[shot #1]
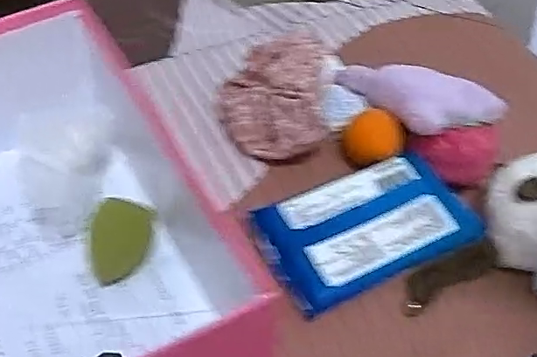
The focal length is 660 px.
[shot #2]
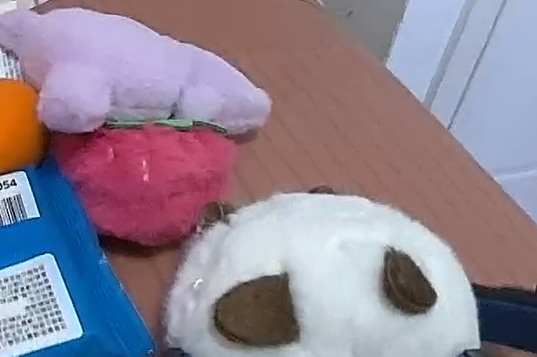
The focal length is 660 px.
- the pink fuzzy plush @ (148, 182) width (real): 5.5 centimetres
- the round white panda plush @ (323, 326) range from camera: 13.8 centimetres
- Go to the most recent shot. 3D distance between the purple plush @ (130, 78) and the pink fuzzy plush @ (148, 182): 3.8 centimetres
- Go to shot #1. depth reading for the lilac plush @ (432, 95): 43.3 centimetres
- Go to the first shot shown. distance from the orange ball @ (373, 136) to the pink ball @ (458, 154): 5.8 centimetres
